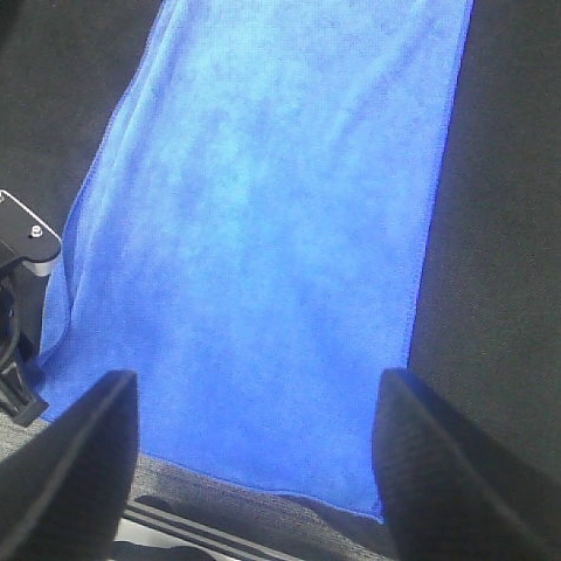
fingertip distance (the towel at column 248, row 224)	375 mm
